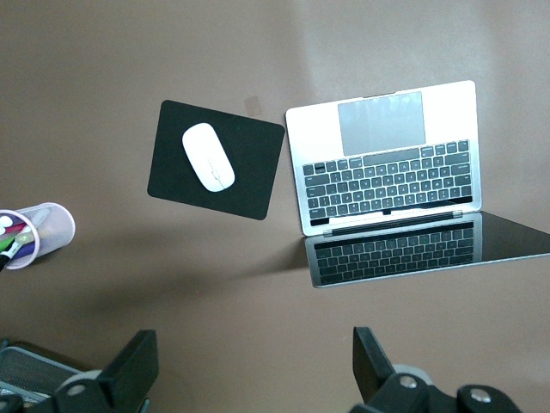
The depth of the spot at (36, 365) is 22.8 inches.
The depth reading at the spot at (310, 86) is 20.9 inches.
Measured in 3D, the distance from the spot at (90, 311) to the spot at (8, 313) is 6.1 inches.
